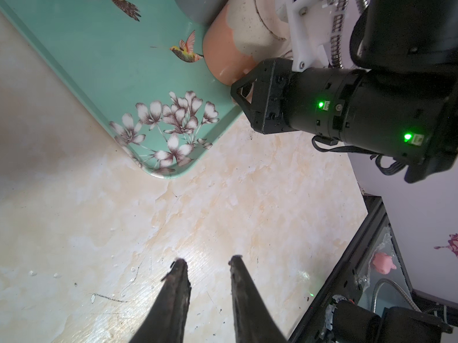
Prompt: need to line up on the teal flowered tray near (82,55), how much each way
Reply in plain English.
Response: 0.129 meters to the left and 0.089 meters up should do it.

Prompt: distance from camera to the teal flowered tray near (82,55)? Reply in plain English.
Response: Depth: 0.205 meters.

